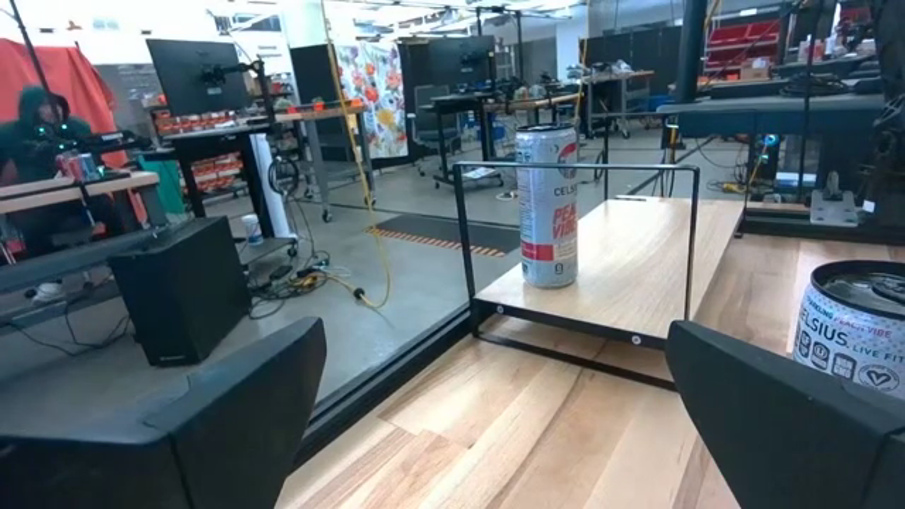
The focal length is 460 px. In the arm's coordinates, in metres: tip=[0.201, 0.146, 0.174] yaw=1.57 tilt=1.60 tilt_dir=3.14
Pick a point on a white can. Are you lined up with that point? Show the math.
White can: pixel (545, 142)
Spot straight below the gripper: below the picture
Error right in the picture: about 0.070 m
Error up in the picture: about 0.324 m
Picture right, in the arm's axes = (cos(yaw), sin(yaw)) = (cos(1.57), sin(1.57)) = (0.001, 1.000)
Picture up, in the arm's axes = (-sin(yaw), cos(yaw)) = (-1.000, 0.001)
Move = error right * picture right + error up * picture up = 0.070 * (0.001, 1.000) + 0.324 * (-1.000, 0.001) = (-0.324, 0.070) m
Target = tip + move = (0.201, 0.146) + (-0.324, 0.070) = (-0.123, 0.216) m
Distance to move = sqrt((-0.324)^2 + 0.070^2) = 0.331 m
Lined up (within 0.02 m)? 0.331 >= 0.02, so no
